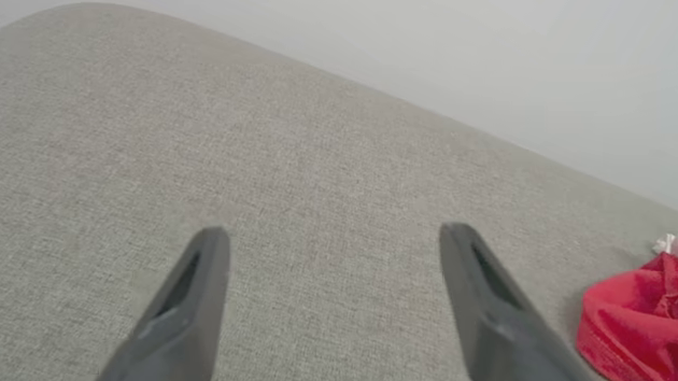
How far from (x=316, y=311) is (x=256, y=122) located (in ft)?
0.48

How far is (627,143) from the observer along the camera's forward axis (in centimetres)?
68.9

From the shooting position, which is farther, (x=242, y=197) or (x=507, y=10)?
(x=507, y=10)

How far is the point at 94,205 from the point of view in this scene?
257mm

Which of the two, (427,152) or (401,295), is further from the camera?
(427,152)

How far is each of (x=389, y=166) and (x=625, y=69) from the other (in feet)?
1.44

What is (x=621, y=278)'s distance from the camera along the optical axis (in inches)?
11.29

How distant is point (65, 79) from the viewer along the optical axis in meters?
0.33

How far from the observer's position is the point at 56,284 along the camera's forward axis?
0.734ft

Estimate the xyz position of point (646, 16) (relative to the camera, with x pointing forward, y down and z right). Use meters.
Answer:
(0.589, -0.199, 0.351)

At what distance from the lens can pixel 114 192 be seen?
0.876 ft

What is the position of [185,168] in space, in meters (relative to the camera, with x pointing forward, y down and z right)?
(0.294, -0.013, -0.086)

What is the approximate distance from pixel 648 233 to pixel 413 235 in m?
0.20

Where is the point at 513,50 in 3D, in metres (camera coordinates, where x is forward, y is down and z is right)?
(0.619, -0.167, 0.206)

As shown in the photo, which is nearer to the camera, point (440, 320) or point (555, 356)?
point (555, 356)

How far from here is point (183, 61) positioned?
0.38 m

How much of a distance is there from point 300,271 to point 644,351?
0.18m

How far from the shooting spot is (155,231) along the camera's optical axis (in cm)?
25.6

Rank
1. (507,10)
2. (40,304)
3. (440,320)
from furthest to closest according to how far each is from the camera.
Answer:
1. (507,10)
2. (440,320)
3. (40,304)

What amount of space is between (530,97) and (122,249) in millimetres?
551

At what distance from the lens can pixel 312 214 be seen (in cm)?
29.4

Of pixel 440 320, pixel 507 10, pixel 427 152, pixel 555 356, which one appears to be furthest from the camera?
pixel 507 10
